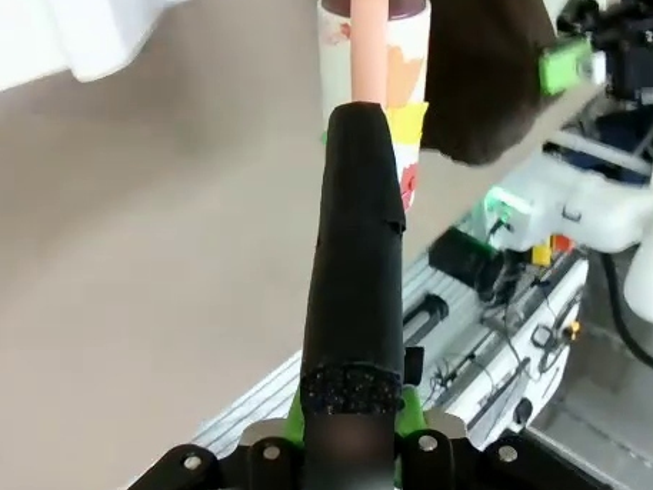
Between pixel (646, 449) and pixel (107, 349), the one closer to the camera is pixel (107, 349).
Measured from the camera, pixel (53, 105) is 252 mm away.
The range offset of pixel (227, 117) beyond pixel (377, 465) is 234 mm.
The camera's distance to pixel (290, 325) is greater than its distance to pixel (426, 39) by 282 mm.
